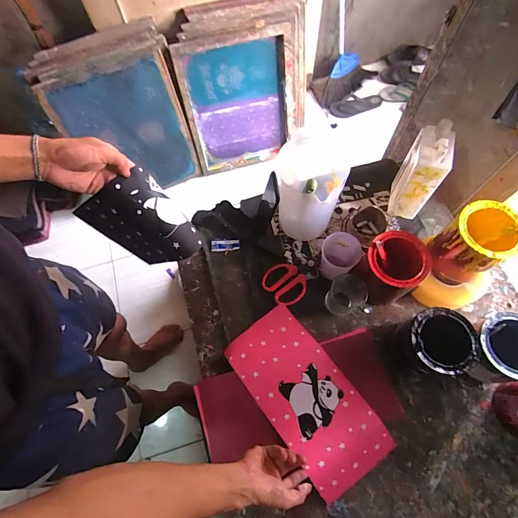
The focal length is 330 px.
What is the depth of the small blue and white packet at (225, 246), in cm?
76.6
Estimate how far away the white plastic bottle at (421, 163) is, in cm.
68.0
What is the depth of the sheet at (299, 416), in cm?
62.1
